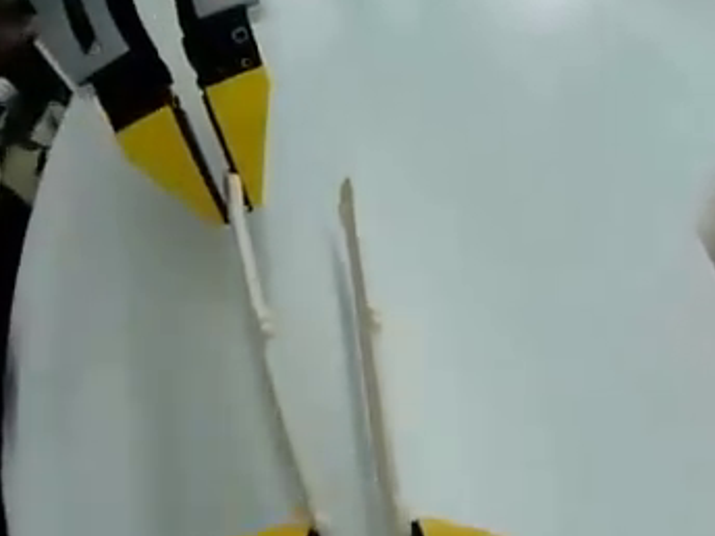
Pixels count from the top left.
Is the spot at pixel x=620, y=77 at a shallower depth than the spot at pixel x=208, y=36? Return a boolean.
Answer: false
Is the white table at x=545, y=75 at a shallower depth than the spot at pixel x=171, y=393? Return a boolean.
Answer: false
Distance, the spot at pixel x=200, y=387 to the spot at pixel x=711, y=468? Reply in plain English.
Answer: Straight-line distance, the spot at pixel x=200, y=387 to the spot at pixel x=711, y=468: 9.1 inches.
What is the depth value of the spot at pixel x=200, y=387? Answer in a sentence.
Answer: From the viewpoint of this photo, the spot at pixel x=200, y=387 is 6.5 inches away.
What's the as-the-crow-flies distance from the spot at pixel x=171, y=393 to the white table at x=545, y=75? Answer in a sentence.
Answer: The straight-line distance between the spot at pixel x=171, y=393 and the white table at x=545, y=75 is 11.9 inches.
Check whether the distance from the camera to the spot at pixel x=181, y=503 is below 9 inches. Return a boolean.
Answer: true
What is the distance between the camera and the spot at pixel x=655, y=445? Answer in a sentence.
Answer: The spot at pixel x=655, y=445 lies at roughly 5.7 inches from the camera.
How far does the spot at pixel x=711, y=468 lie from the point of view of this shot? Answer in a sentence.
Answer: Looking through the camera, the spot at pixel x=711, y=468 is about 5.3 inches away.
